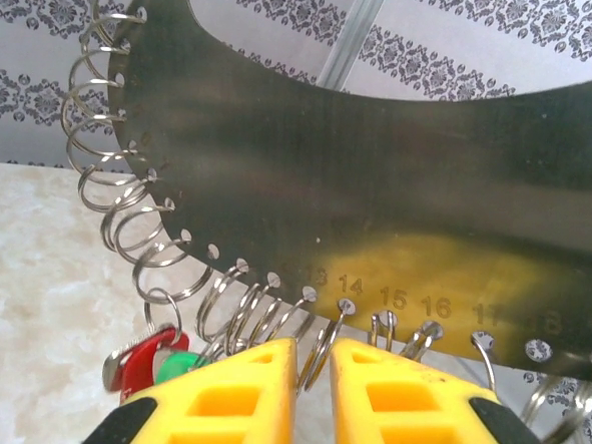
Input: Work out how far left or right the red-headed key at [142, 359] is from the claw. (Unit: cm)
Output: 4.9 centimetres left
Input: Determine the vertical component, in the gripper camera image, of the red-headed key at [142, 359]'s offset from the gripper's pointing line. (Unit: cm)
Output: 1.5 centimetres down
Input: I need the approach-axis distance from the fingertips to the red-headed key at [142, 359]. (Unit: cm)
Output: Around 1.4 centimetres
